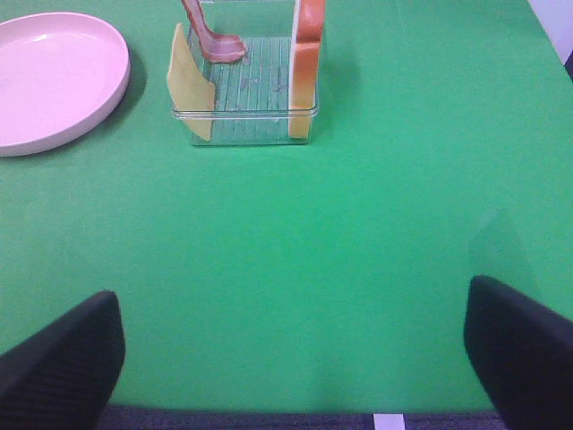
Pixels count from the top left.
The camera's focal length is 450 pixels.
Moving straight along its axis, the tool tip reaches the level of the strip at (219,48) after 43.5 centimeters.
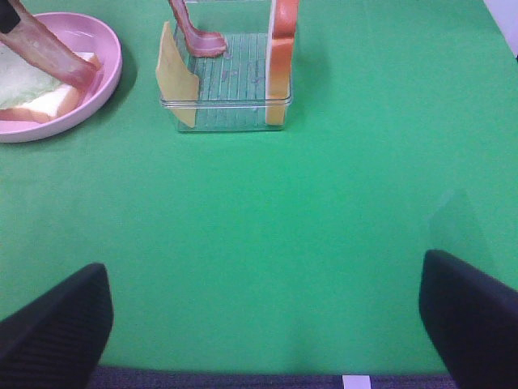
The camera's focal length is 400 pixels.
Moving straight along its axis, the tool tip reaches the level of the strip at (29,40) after 31.8 centimeters.
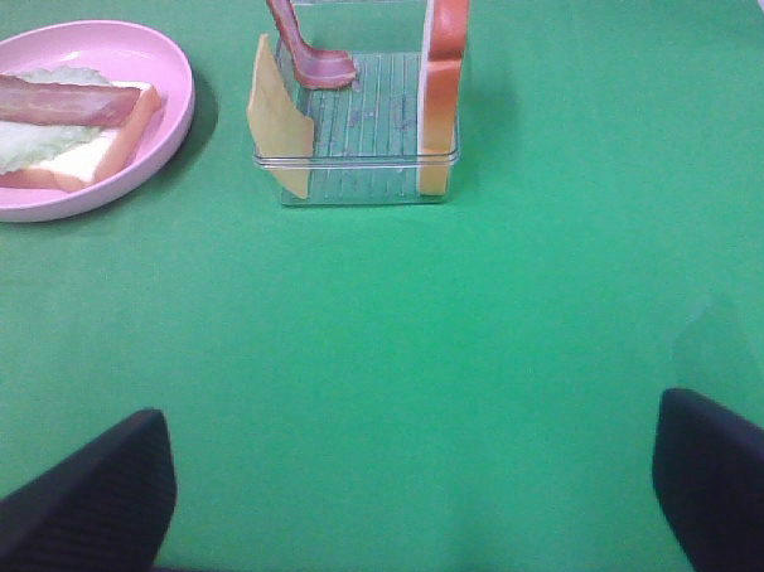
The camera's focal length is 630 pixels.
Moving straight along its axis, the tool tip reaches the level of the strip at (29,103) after 35.8 centimeters.
